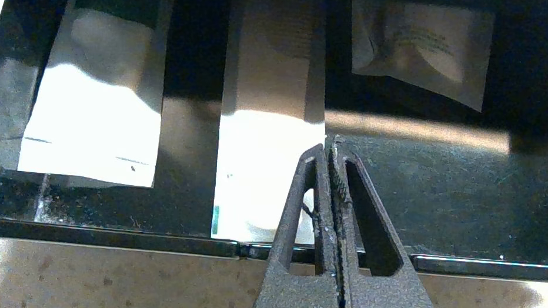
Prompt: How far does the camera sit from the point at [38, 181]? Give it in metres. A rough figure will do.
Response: 0.14 m.

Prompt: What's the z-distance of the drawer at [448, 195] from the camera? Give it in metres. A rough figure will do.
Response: 0.14 m, roughly.

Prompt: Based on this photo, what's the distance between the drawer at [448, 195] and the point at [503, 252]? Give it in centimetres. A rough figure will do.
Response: 3 cm or so.

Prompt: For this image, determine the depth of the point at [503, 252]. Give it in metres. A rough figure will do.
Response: Around 0.14 m.

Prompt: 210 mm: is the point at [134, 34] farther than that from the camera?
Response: no

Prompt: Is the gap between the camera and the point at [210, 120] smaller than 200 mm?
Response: yes

